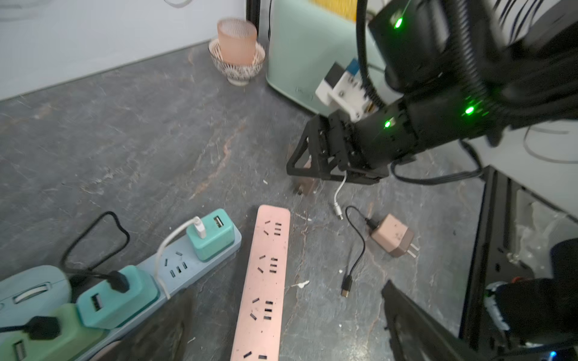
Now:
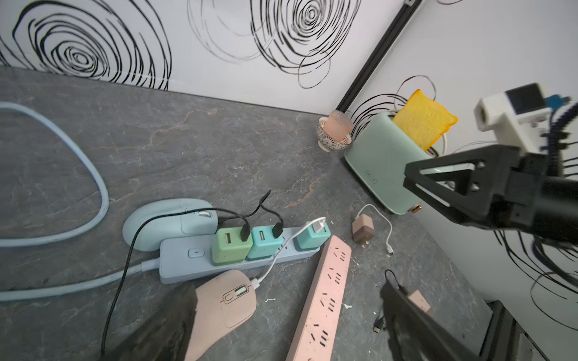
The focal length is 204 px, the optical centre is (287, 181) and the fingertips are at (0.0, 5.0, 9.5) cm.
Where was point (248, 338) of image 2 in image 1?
out of view
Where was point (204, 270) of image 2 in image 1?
out of view
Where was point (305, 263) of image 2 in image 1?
[233, 261]
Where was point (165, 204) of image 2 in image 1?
out of view
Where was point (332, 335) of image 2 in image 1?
[274, 353]
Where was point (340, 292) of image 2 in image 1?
[279, 284]
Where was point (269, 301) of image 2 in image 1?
[187, 345]
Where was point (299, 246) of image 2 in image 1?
[200, 258]
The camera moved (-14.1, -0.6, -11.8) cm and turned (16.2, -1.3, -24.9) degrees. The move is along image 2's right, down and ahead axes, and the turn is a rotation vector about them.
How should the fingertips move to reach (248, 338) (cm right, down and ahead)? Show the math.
Same point in image 1: out of view, so can't triangulate
Depth by eye ≈ 24.6 cm
Right of the camera ≈ -4.7 cm
Down from the camera ≈ 17.8 cm
From the fingertips = (right, down, depth) − fingertips = (-4.7, 17.8, 24.6) − (0.0, 5.0, 9.5) = (-4.7, 12.8, 15.1) cm
Between the fingers? no
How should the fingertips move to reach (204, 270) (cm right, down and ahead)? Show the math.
Same point in image 1: out of view, so can't triangulate
Depth by eye ≈ 24.4 cm
Right of the camera ≈ -9.9 cm
Down from the camera ≈ 10.0 cm
From the fingertips = (right, down, depth) − fingertips = (-9.9, 10.0, 24.4) − (0.0, 5.0, 9.5) = (-9.9, 5.0, 14.9) cm
Between the fingers? no
